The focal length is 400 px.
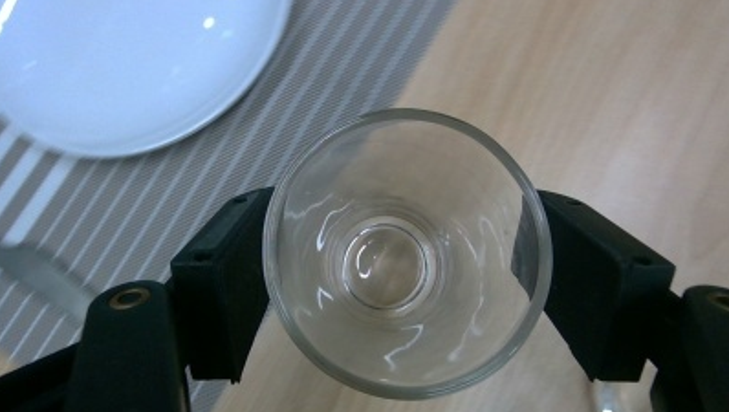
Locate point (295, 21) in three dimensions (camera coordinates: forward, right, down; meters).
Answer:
(0.240, -0.042, -0.112)

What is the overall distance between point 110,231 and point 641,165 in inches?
11.60

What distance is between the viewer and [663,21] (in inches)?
8.57

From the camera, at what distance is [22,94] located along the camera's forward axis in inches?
9.45

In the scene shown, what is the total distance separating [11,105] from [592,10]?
345 mm

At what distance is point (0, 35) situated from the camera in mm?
248

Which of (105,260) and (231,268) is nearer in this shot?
(231,268)

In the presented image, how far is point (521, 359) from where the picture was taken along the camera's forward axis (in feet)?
0.642

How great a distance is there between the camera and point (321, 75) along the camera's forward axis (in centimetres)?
23.2

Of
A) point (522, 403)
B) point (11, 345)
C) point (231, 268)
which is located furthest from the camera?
point (11, 345)

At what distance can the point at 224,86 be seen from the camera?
0.226 meters

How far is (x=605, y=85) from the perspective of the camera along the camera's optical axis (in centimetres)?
21.5

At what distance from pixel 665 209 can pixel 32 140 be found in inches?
13.89

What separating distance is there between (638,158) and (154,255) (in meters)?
0.267

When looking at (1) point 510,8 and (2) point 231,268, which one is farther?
(1) point 510,8

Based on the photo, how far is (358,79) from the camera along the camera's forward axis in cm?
22.9

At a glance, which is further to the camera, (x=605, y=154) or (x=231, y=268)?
(x=605, y=154)

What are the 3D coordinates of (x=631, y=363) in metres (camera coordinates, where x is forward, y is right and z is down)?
(0.076, 0.051, 0.030)

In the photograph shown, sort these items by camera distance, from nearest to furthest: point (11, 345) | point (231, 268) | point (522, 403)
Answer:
point (231, 268) < point (522, 403) < point (11, 345)

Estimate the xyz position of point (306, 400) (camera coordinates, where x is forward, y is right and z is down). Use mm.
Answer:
(203, -29, 99)

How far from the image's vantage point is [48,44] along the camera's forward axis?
0.818 ft

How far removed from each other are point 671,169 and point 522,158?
0.074m

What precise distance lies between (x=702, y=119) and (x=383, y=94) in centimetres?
16.8
